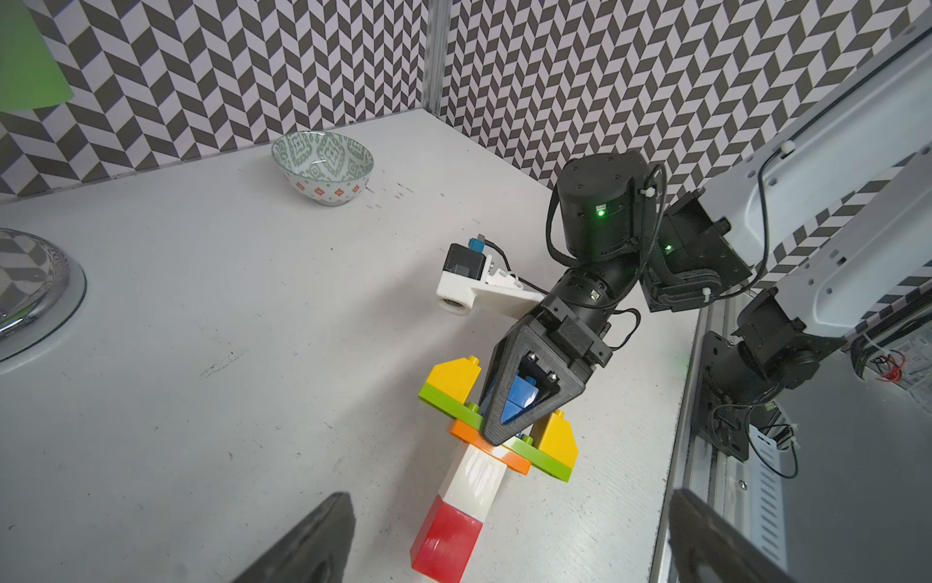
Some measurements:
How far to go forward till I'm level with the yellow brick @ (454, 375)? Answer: 0.128 m
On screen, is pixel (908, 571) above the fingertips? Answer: no
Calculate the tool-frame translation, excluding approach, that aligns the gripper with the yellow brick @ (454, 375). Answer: left: 0.025 m and down: 0.058 m
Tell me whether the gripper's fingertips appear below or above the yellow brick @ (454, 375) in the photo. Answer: below
